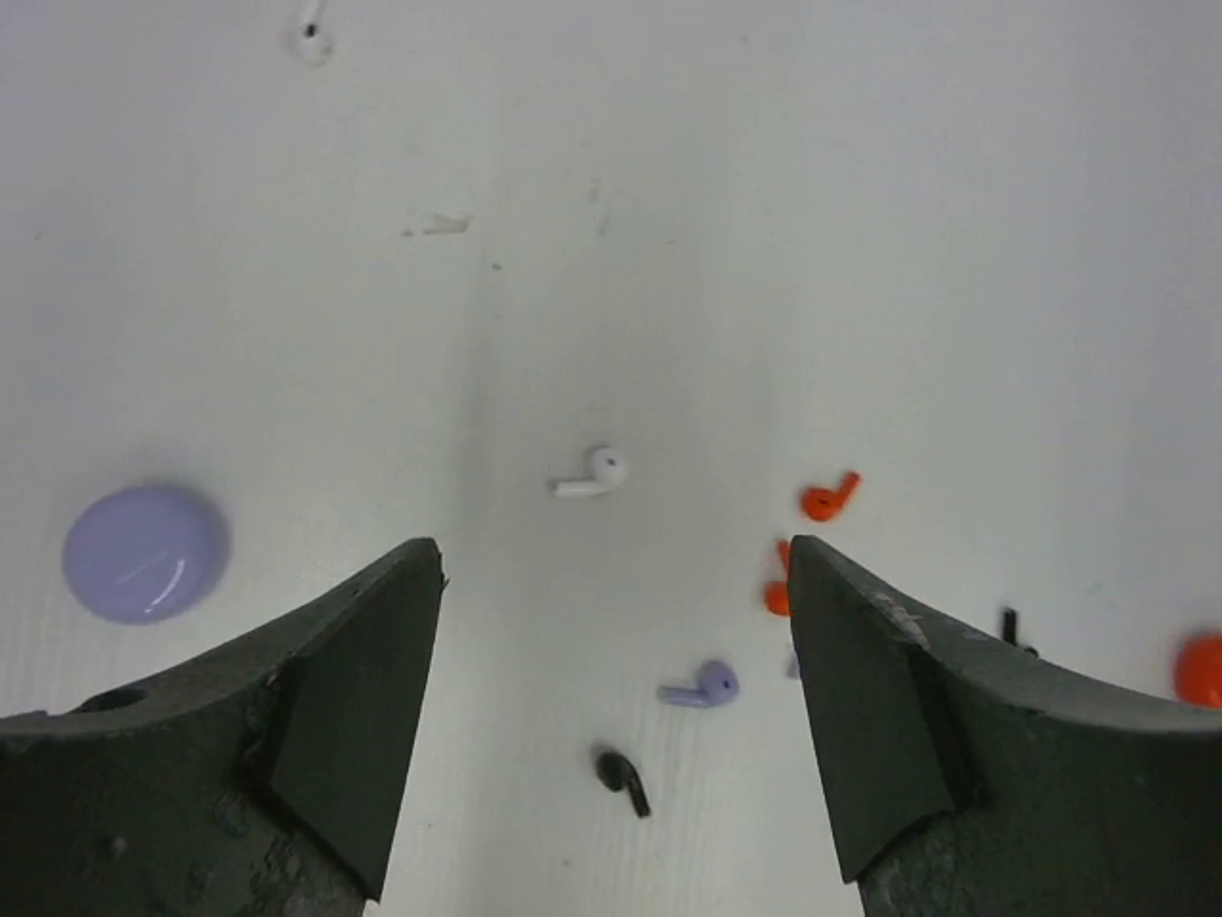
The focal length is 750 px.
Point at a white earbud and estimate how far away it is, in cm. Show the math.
Pixel: (608, 467)
Edge pixels: (571, 495), (621, 454)
Span in the image = √((621 - 571)² + (495 - 454)²) = 65 px
Actual span ≈ 2.7 cm
Depth = focal length × actual span / span in the image = 750 × 2.7 / 65 = 31.2 cm
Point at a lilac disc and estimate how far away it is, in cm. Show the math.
Pixel: (146, 553)
Edge pixels: (145, 486), (145, 623)
Span in the image = 623 - 486 = 137 px
Actual span ≈ 4.9 cm
Depth = focal length × actual span / span in the image = 750 × 4.9 / 137 = 26.8 cm
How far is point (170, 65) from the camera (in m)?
0.297
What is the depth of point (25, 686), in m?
0.264
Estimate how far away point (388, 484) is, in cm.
29.8
